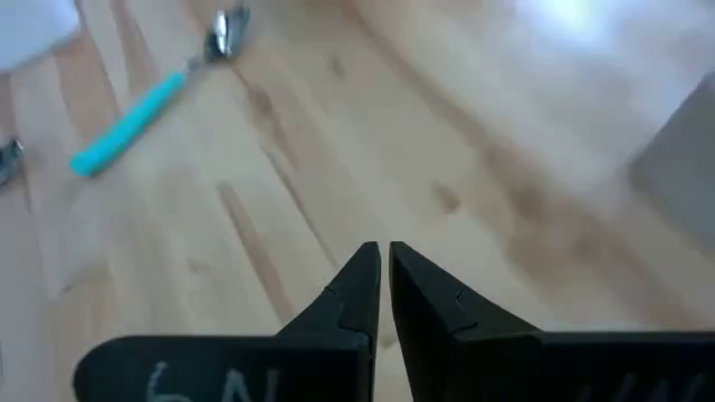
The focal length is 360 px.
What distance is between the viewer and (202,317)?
8.64 inches

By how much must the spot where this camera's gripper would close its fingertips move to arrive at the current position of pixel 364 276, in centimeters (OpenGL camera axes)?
(-0.8, 0.1, 2.9)

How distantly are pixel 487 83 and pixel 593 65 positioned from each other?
7.4 cm

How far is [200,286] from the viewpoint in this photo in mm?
228

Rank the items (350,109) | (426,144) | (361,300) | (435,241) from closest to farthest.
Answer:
1. (361,300)
2. (435,241)
3. (426,144)
4. (350,109)

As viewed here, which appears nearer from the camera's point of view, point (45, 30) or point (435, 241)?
point (435, 241)

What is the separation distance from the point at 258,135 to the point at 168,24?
0.580 ft

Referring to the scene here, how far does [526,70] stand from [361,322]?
260 mm

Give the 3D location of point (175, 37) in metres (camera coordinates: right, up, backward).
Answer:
(-0.166, 0.149, -0.334)

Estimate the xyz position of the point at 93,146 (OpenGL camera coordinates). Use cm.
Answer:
(-20.0, 3.9, -27.4)

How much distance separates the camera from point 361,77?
280 millimetres

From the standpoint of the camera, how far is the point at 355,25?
30.6cm

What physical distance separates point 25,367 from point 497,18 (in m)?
0.407

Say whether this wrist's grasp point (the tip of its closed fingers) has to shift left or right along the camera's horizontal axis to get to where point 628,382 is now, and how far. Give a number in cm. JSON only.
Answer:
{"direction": "right", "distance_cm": 1.7}

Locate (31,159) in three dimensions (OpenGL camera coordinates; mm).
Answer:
(-267, 32, -297)

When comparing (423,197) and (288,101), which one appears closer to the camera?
(423,197)

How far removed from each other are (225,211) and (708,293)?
0.923 feet

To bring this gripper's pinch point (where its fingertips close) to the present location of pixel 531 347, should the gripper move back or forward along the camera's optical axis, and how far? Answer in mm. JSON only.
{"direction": "back", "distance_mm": 70}

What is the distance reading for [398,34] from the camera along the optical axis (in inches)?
11.57

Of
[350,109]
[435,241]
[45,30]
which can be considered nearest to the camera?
[435,241]

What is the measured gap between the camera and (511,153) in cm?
23.5

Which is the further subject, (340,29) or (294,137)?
(340,29)

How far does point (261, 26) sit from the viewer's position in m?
0.322

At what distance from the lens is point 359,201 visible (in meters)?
0.237

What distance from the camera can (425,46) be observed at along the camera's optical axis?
0.932 ft

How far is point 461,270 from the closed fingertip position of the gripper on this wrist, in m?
0.114

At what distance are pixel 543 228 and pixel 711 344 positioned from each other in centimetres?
19.2
